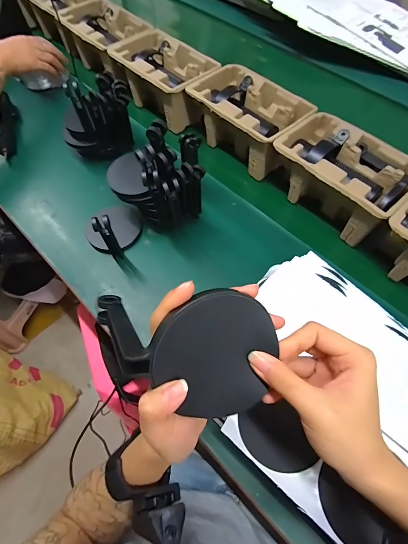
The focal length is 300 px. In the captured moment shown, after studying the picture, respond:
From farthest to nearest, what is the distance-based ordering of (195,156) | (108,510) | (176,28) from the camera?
(176,28) > (195,156) > (108,510)

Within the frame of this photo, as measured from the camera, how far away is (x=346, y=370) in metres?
0.22

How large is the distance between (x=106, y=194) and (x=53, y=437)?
2.953 feet

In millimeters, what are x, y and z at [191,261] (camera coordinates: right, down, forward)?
(-22, -19, 543)

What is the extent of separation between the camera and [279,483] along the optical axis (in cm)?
30.2

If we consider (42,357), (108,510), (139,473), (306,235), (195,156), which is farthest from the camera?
(42,357)

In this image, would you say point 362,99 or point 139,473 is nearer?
point 139,473

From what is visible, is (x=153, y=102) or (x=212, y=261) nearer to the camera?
(x=212, y=261)

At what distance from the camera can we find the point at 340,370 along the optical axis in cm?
22.1

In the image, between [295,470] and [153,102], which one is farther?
[153,102]

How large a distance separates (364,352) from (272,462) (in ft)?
0.57

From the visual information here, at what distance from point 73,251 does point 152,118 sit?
16.58 inches

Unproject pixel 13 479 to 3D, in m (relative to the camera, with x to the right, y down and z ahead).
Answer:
(-0.624, 0.681, 0.984)

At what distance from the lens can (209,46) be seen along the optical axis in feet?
4.17

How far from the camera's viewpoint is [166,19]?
1.81 m

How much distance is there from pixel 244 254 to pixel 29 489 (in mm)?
1076

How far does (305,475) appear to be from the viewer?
0.995ft

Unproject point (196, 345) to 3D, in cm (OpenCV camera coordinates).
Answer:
(-0.5, 5.4, 21.7)

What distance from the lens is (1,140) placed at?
0.64 meters

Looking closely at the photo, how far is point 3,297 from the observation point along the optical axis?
122.7cm

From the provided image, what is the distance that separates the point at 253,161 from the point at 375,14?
0.68m

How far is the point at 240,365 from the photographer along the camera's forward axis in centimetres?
23.0

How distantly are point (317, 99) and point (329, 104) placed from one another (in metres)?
0.05
